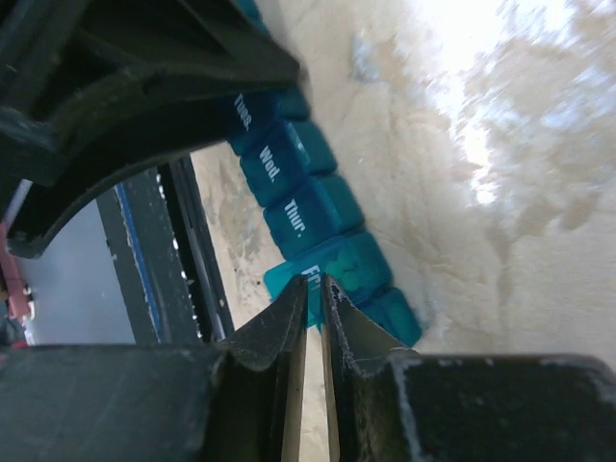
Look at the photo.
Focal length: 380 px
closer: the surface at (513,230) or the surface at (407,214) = The surface at (513,230)
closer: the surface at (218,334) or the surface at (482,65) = The surface at (482,65)
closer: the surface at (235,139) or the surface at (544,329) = The surface at (544,329)
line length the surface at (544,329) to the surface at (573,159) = 2.4 inches
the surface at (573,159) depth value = 4.7 inches
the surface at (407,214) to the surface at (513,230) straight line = 1.6 inches
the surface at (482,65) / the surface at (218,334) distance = 9.5 inches
